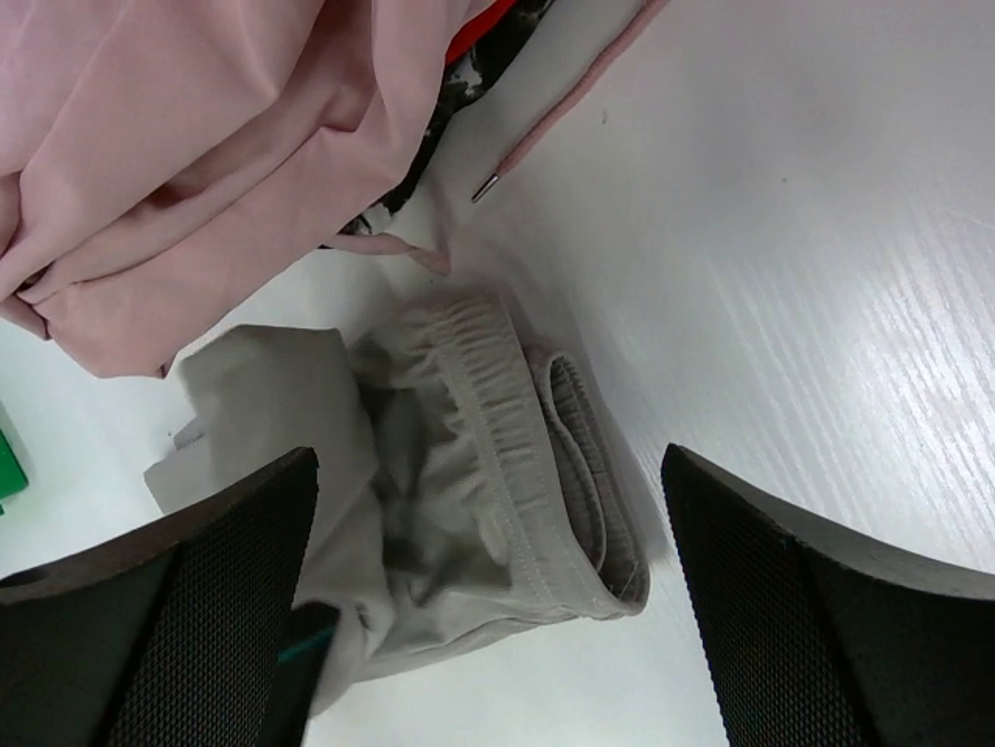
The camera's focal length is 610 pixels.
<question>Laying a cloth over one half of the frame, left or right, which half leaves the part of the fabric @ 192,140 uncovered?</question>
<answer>Right</answer>
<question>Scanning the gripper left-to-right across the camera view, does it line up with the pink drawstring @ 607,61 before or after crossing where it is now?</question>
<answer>After</answer>
